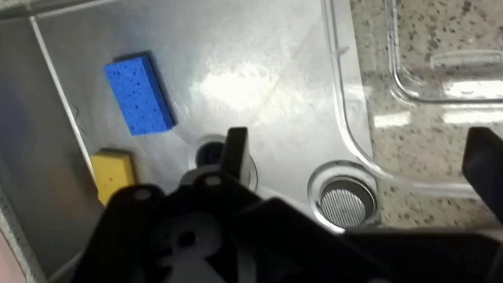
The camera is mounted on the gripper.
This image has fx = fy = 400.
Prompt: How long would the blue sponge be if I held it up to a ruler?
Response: 11.1 cm.

